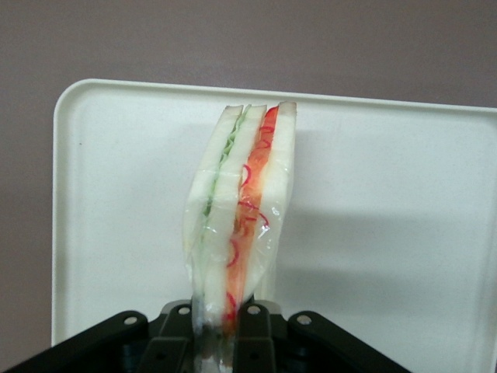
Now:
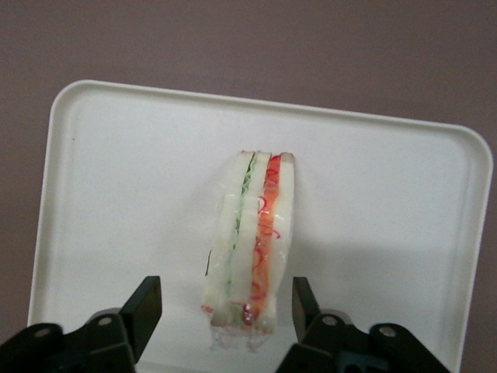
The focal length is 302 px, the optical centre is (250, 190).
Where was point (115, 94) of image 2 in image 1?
[121, 92]
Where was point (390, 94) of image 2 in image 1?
[421, 77]
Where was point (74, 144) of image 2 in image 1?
[83, 149]
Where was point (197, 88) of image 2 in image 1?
[210, 82]
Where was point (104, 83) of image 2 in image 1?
[109, 81]
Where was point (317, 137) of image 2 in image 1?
[342, 129]
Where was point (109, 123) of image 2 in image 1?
[118, 124]
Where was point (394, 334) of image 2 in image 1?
on the gripper
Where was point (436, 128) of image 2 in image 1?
[472, 112]
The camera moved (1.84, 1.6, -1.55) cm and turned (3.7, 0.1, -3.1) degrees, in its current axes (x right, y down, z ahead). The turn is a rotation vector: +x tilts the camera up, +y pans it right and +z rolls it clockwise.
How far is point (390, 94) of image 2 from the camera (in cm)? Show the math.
Same point in image 1: (421, 77)
Lens distortion: small
Corrected for the turn = (421, 77) rotated by (-3.7, -0.1, 3.1) degrees = (422, 108)
Disparity in x = 422 - 390 = 32 px
Pixels from centre = 422 - 250 = 172 px
Depth = (focal length * move right - pixels from centre * move ahead) / disparity = (302 * 1.84 - 172 * (-1.55)) / 32 = (555.68 - (-266.6)) / 32 = 822.28 / 32 = 25.7 cm
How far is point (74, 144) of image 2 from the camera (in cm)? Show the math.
Same point in image 1: (83, 149)
Lens distortion: small
Corrected for the turn = (83, 149) rotated by (-3.7, -0.1, 3.1) degrees = (86, 160)
Disparity in y = 160 - 144 = 16 px
Pixels from centre = 160 - 190 = -30 px
Depth = (focal length * move down - pixels from centre * move ahead) / disparity = (302 * 1.6 - (-30) * (-1.55)) / 16 = (483.2 - 46.5) / 16 = 436.7 / 16 = 27.3 cm
